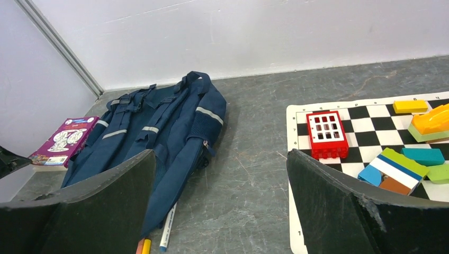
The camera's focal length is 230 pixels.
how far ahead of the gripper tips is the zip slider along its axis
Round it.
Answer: 19cm.
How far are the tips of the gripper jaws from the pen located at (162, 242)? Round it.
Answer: 34cm.
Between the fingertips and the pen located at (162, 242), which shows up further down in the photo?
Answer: The pen located at (162, 242).
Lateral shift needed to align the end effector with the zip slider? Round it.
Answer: Left: 3cm.
